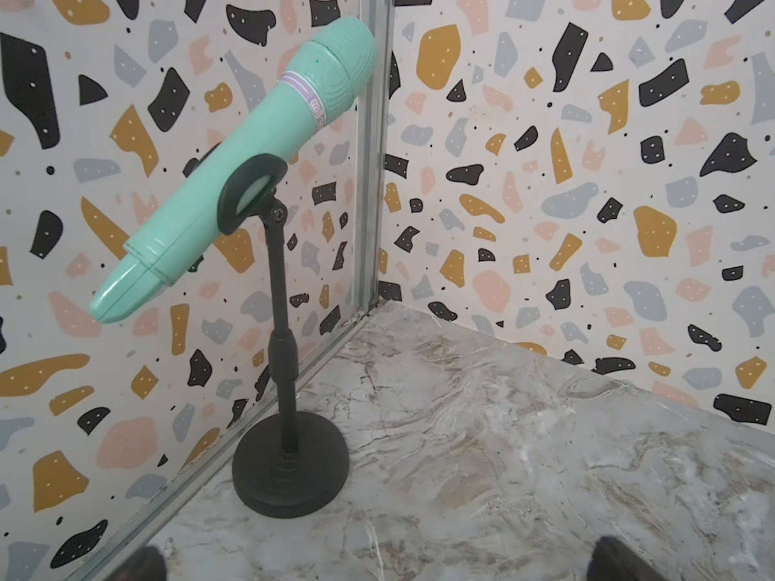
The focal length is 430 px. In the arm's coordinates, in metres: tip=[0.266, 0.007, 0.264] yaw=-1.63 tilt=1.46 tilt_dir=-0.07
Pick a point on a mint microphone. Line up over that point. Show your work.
Mint microphone: at (230, 161)
Spot straight below the gripper: below the picture
Offset right in the picture ~ -0.085 m
Offset up in the picture ~ 0.197 m
Picture right, in the arm's axes = (cos(yaw), sin(yaw)) = (cos(-1.63), sin(-1.63)) = (-0.059, -0.998)
Picture up, in the arm's axes = (-sin(yaw), cos(yaw)) = (0.998, -0.059)
Move = offset right * picture right + offset up * picture up = -0.085 * (-0.059, -0.998) + 0.197 * (0.998, -0.059) = (0.202, 0.073) m
Goal = tip + move = (0.266, 0.007) + (0.202, 0.073) = (0.468, 0.080) m
Distance to move = sqrt(0.202**2 + 0.073**2) = 0.215 m
Lined up before moving (within 0.02 m)? 0.215 >= 0.02, so no
